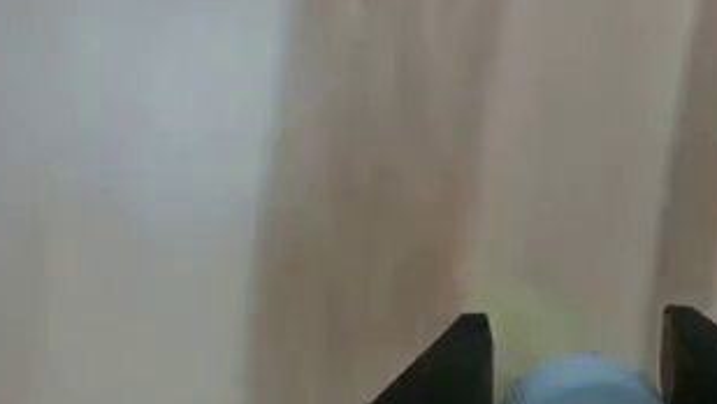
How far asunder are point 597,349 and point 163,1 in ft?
0.41

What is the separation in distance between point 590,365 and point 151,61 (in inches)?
4.83

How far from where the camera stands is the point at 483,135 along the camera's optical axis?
0.17 meters

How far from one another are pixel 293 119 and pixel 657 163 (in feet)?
0.27

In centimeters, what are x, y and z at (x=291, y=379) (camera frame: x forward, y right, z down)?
(17.6, -1.5, 4.1)

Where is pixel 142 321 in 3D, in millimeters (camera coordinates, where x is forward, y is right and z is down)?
(178, -47, 27)

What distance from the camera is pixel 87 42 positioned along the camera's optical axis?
17.5cm

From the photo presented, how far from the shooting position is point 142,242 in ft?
0.58

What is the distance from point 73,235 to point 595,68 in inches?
4.80

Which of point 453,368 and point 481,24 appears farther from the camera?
point 481,24

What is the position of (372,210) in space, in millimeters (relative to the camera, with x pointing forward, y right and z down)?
(172, 4, 2)

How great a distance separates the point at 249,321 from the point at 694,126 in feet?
0.37

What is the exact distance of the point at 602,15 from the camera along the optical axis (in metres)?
0.17

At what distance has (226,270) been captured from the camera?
176mm

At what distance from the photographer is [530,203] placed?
169 mm

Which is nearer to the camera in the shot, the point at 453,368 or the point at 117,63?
the point at 453,368

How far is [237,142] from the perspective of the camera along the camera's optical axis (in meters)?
0.17

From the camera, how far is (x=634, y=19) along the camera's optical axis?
0.538 feet

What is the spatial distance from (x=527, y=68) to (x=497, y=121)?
0.045ft

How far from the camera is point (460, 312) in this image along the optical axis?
172mm
